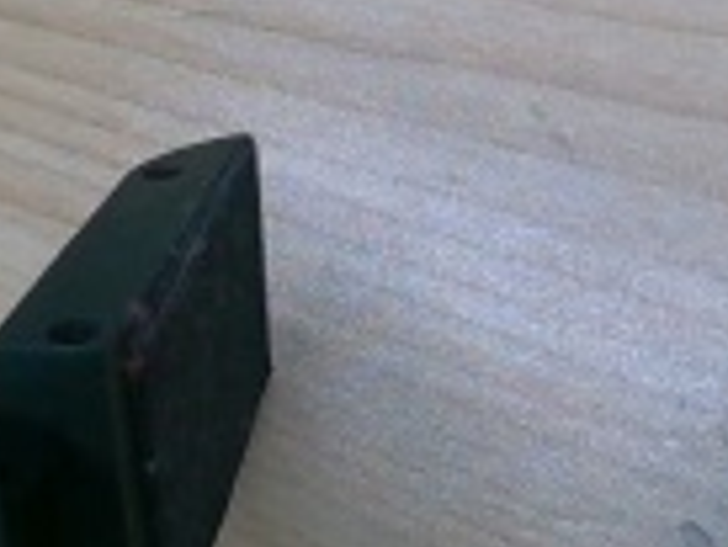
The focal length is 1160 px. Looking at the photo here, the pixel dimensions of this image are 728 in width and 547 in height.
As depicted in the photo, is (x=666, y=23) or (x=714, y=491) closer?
(x=714, y=491)

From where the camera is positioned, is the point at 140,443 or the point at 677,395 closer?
the point at 140,443

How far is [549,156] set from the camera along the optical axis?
0.379ft

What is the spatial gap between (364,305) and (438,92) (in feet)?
0.08

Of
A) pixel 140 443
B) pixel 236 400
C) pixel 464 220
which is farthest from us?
pixel 464 220

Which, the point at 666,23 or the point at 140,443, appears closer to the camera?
the point at 140,443

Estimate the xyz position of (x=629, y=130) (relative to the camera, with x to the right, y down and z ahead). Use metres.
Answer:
(0.028, -0.015, 0.116)

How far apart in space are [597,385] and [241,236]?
0.04 meters

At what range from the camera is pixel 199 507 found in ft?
0.25

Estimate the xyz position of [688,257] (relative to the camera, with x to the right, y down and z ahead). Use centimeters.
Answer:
(3.2, -0.2, 10.9)

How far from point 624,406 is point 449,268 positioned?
0.069 ft

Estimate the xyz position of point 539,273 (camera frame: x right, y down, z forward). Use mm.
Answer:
(17, 0, 110)

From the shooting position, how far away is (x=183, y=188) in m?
0.08

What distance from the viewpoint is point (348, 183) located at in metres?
0.12

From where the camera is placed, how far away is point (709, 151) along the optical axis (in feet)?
0.38

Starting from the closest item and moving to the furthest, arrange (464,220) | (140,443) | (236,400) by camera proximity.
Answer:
(140,443), (236,400), (464,220)

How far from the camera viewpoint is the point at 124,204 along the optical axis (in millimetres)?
81

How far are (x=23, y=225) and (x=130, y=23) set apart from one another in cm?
2.6

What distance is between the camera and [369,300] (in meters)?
0.11

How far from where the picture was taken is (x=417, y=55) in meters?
0.12

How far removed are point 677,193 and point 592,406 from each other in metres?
0.02

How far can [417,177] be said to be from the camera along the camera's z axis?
11.6 centimetres

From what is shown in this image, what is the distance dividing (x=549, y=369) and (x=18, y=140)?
59 millimetres
